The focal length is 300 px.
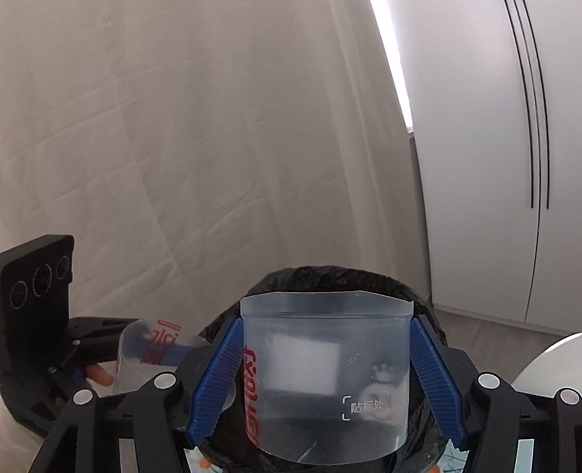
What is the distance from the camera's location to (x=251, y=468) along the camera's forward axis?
150mm

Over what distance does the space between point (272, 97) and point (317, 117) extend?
0.14m

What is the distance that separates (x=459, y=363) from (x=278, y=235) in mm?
631

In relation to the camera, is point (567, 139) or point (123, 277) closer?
point (123, 277)

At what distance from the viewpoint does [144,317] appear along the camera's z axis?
507 millimetres

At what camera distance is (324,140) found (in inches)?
30.16

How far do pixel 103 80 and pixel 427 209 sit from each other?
122.2cm

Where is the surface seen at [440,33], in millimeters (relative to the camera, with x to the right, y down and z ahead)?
(499, -722, 795)

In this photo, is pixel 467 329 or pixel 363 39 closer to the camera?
pixel 363 39

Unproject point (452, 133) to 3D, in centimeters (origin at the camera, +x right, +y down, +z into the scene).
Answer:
(58.7, -38.8, 96.2)

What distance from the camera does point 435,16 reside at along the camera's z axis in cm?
76.6

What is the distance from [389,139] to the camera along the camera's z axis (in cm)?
98.9

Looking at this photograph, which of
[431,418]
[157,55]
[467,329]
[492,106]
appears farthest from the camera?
[467,329]

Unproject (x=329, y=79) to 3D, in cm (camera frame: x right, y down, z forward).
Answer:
(9.5, -42.7, 74.4)

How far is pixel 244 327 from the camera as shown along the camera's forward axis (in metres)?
0.11

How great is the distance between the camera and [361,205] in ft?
2.92

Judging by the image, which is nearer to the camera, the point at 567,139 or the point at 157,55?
the point at 157,55

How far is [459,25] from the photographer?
2.387 ft

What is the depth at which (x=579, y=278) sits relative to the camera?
76.7 cm

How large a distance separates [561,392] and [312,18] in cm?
90.3

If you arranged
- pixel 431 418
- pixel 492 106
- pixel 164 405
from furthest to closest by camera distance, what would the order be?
pixel 492 106 → pixel 431 418 → pixel 164 405

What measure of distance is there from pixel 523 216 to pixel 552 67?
1.857 feet

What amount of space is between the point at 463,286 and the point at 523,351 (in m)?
0.43
